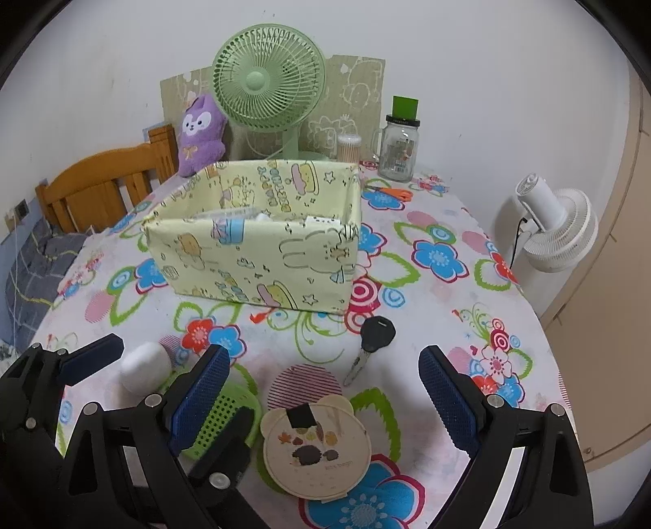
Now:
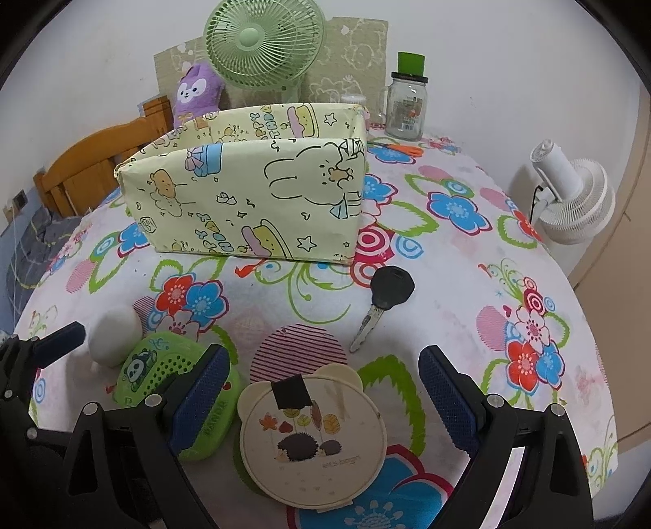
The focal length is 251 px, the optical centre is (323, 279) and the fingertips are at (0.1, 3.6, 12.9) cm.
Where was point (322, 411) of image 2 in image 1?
[324, 429]
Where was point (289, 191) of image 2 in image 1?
[298, 262]
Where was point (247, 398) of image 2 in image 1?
[267, 421]
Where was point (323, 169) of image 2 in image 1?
[325, 248]
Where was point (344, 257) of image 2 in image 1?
[339, 310]
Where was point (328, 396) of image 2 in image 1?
[328, 419]
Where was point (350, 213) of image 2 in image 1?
[345, 279]
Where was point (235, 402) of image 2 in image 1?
[258, 423]
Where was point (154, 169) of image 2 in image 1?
[182, 232]
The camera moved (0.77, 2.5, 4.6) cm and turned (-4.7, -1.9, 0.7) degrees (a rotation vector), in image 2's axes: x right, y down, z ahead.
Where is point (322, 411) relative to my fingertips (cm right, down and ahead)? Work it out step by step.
Match in image 1: (324, 429)
Lens distortion: large, but it mostly cancels out here
Corrected for the turn = (324, 429) rotated by (4.7, 1.9, -0.7) degrees = (334, 402)
Parallax in x = 334 - 322 = 12 px
Pixels from centre = 334 - 323 = 11 px
Depth = (focal length * move right - pixels from centre * move ahead) / parallax = (251 * 0.77 - 11 * 4.6) / 12 = (193.27 - 50.6) / 12 = 142.67 / 12 = 11.9 cm
Right of the camera: about 0.0 cm
Down from the camera: about 7.0 cm
From the fingertips = (right, down, depth) - fingertips = (0.0, 7.0, 11.9) - (0.1, 3.6, 12.9) = (-0.1, 3.4, -1.0) cm
Between the fingers? no
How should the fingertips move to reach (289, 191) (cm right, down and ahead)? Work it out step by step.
Match in image 1: (298, 262)
Lens distortion: too large to triangulate
Depth: about 14.4 cm
Right of the camera: about -2.0 cm
Down from the camera: about -5.3 cm
From the fingertips = (right, down, depth) - fingertips = (-2.0, -5.3, 14.4) - (0.1, 3.6, 12.9) = (-2.1, -8.9, 1.5) cm
Between the fingers? no
